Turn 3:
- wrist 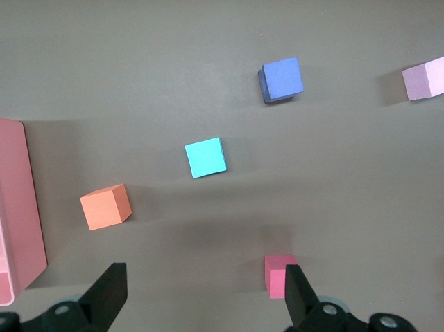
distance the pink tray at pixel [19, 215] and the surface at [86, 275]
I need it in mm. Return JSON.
{"result_mm": 180}
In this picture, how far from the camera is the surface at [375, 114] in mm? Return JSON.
{"result_mm": 521}
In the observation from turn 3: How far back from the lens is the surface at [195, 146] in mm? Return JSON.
{"result_mm": 465}
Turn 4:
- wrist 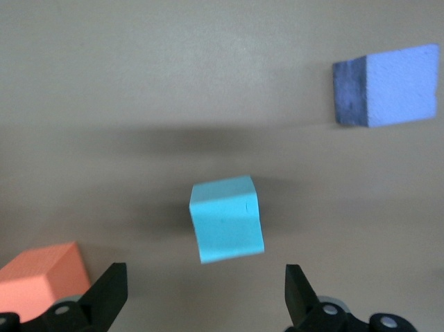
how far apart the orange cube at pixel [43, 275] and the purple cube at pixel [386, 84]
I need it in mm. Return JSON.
{"result_mm": 346}
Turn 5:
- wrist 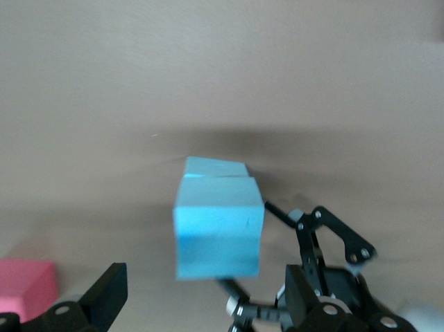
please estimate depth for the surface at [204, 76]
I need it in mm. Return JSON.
{"result_mm": 264}
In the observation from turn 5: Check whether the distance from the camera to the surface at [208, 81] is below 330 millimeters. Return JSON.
{"result": true}
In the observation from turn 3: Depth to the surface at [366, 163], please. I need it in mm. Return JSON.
{"result_mm": 534}
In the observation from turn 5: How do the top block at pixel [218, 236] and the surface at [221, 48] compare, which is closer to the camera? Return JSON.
{"result": "top block at pixel [218, 236]"}
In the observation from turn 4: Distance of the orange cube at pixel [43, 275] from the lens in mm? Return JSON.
{"result_mm": 247}
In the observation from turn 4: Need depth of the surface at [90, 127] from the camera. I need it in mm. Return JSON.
{"result_mm": 272}
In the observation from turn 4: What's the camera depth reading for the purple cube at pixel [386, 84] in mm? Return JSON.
{"result_mm": 218}
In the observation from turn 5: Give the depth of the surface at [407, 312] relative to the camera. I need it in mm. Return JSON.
{"result_mm": 355}
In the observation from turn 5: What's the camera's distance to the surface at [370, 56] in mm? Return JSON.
{"result_mm": 264}
